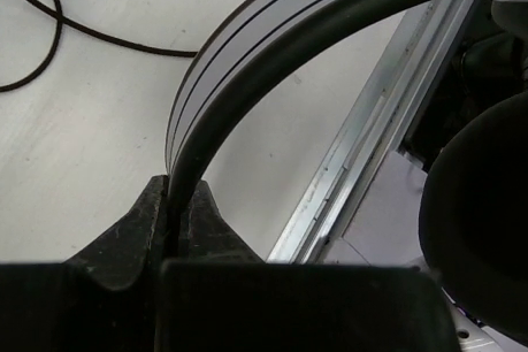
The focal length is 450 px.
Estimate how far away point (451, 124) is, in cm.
39.7
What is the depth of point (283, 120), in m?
0.373
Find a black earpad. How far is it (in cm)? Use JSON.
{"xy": [497, 215], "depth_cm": 16.4}
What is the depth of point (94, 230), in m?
0.335
